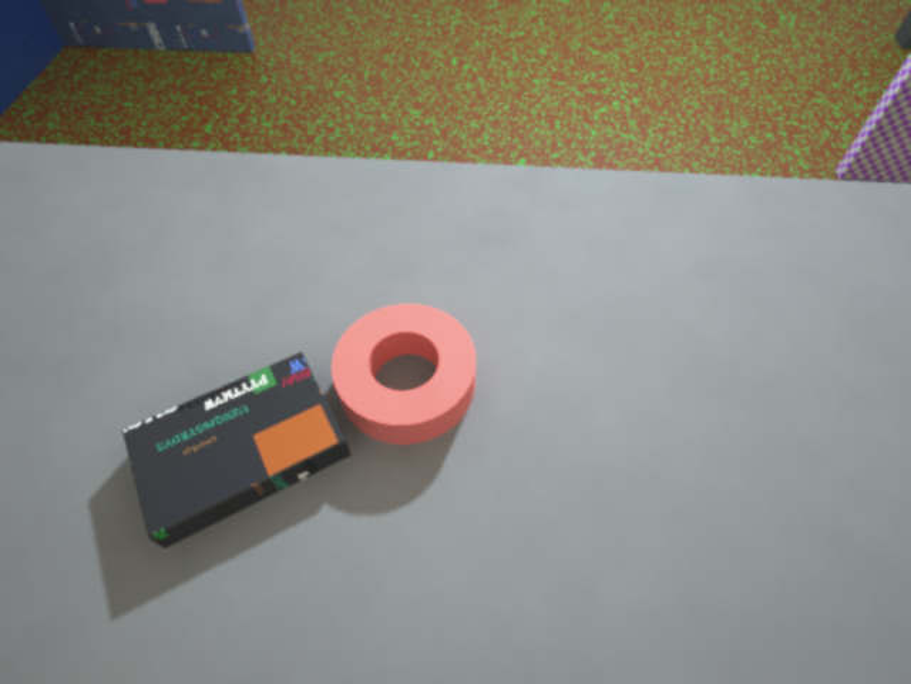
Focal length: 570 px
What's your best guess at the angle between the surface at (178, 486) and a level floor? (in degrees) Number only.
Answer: 0
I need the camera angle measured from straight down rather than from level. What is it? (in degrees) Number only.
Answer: 35
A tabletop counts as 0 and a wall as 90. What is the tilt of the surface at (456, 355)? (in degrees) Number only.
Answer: 0
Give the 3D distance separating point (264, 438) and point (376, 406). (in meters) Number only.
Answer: 0.05
